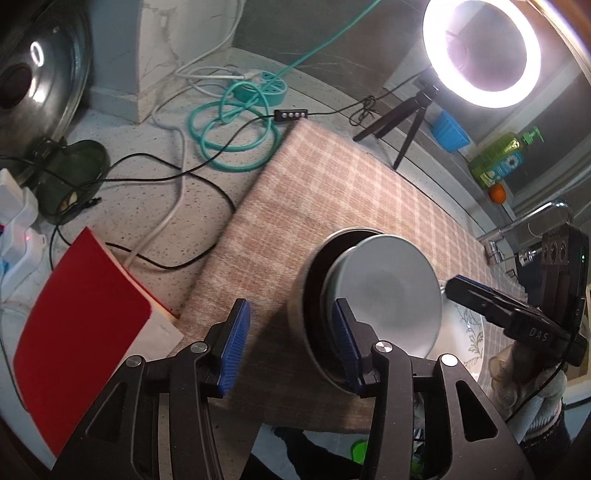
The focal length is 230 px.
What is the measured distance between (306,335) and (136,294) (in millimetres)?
120

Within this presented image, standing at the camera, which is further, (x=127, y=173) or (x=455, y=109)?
(x=455, y=109)

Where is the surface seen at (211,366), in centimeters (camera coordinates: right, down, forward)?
(-3.0, 4.5, 7.2)

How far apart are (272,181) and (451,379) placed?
0.250m

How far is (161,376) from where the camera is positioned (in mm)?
63

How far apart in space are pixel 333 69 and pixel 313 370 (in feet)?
1.768

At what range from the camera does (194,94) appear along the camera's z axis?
32.3cm

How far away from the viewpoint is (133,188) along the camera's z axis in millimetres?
225

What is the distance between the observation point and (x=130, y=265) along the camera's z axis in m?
0.194

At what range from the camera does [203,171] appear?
10.63 inches

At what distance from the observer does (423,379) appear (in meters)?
0.062

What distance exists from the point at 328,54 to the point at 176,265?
1.600 ft

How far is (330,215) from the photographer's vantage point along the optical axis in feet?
0.904

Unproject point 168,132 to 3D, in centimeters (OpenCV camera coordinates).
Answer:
(-18.3, -16.7, 27.3)

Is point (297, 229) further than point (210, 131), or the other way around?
point (210, 131)

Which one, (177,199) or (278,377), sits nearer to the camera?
(278,377)

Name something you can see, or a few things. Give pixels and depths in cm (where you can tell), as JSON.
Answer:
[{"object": "steel bowl", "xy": [307, 332], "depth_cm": 14.4}, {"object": "red notebook", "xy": [78, 332]}, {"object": "ring light", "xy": [480, 52]}]

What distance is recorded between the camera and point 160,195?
236mm
